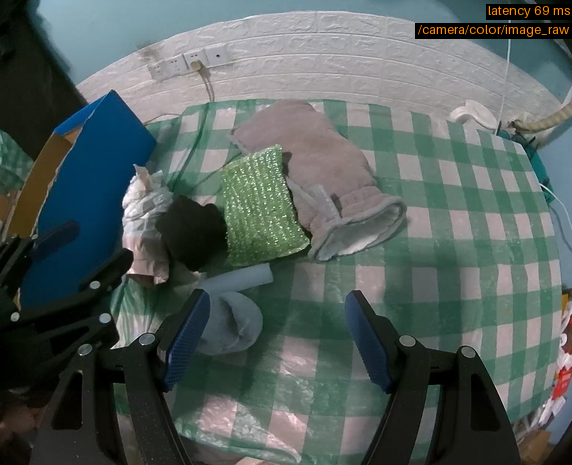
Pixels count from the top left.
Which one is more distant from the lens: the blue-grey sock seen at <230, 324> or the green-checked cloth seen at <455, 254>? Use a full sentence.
Of the blue-grey sock seen at <230, 324> and the green-checked cloth seen at <455, 254>, the camera is farther from the green-checked cloth.

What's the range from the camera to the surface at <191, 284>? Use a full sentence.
The surface at <191, 284> has a depth from the camera of 208 mm.

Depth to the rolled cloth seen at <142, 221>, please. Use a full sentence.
Seen from the camera, the rolled cloth seen at <142, 221> lies at a depth of 186 mm.

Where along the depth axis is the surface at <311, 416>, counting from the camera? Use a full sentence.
From the viewpoint of this photo, the surface at <311, 416> is 143 mm away.

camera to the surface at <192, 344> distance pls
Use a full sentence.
The distance between the camera and the surface at <192, 344> comes out to 83 mm.

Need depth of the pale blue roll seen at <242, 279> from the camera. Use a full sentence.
The camera sees the pale blue roll seen at <242, 279> at a depth of 198 mm.

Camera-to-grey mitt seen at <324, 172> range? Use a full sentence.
In this image, the depth of the grey mitt seen at <324, 172> is roughly 189 mm.

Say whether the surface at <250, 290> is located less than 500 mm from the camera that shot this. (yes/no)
yes

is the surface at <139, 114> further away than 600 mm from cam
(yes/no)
yes

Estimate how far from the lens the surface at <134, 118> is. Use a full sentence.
The photo places the surface at <134, 118> at a depth of 223 mm.

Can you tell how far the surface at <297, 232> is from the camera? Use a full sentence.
The distance between the camera and the surface at <297, 232> comes out to 197 mm.

